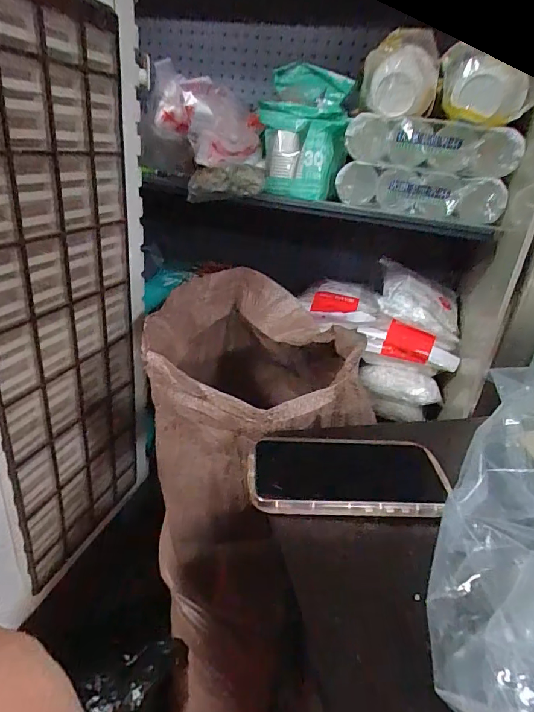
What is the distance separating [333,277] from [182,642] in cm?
82.7

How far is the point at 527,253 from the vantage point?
22.93 inches

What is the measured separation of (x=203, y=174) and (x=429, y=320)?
0.487m

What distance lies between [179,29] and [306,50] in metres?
0.273

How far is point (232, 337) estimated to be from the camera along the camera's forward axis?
801 millimetres

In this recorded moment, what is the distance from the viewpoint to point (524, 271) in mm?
589

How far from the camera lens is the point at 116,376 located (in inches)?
28.16

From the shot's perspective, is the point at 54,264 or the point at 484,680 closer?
the point at 484,680

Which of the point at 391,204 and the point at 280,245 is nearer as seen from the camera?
the point at 391,204

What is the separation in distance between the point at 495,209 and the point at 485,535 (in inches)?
24.77

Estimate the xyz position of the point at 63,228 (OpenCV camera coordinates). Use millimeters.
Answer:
(-253, -158, 541)

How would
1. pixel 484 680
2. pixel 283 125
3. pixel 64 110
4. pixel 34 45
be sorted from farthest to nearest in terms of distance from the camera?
pixel 283 125, pixel 64 110, pixel 34 45, pixel 484 680

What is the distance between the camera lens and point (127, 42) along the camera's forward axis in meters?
0.574

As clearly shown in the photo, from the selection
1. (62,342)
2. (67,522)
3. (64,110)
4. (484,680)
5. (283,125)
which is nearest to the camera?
(484,680)

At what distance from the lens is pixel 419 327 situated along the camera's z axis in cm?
82.8

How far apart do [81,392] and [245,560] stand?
33.3 cm

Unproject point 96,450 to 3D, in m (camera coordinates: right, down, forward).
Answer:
(-0.282, 0.156, 0.719)

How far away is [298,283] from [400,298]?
1.201 ft

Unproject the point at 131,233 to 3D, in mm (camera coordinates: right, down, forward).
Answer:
(-225, -203, 724)

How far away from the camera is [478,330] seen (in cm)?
80.9

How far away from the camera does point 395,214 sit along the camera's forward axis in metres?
0.751

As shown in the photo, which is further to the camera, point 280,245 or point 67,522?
point 280,245

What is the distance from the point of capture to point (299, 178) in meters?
0.772
